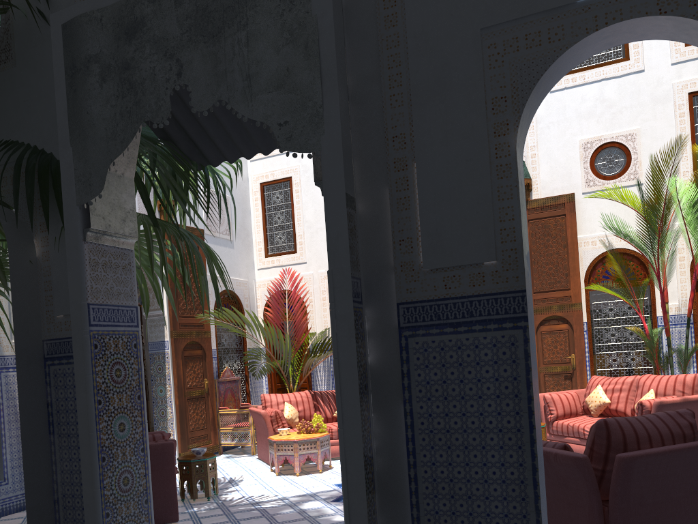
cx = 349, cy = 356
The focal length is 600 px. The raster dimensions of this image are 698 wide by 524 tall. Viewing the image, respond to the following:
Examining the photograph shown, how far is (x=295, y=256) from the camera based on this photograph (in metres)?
7.56

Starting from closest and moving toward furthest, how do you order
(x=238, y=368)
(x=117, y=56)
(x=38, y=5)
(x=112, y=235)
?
1. (x=117, y=56)
2. (x=112, y=235)
3. (x=38, y=5)
4. (x=238, y=368)

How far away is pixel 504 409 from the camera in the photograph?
2019 millimetres

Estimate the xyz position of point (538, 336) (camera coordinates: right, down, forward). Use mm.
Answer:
(2017, -209, 6344)

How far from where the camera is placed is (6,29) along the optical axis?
116 inches

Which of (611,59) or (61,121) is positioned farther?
(611,59)

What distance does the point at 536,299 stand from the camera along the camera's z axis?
6.33m

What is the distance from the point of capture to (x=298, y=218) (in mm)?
7526

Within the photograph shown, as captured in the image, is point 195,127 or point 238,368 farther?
point 238,368

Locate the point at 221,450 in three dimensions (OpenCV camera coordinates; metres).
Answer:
(-1.44, 1.06, 6.75)

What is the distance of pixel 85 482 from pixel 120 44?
1.72 m

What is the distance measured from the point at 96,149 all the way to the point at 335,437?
402 centimetres

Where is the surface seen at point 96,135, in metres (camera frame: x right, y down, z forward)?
(-0.99, -0.86, 2.33)

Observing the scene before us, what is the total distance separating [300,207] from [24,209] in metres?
4.83

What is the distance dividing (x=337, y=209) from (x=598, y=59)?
8.00 meters

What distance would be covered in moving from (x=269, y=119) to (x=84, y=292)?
1034 mm

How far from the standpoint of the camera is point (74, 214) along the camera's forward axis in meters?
2.40

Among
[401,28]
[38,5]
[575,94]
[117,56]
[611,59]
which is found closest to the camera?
[401,28]

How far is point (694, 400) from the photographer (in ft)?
14.4

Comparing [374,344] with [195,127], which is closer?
[374,344]

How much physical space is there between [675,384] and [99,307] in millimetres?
4186

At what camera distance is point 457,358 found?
2079mm

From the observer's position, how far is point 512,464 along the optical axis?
2.01 metres
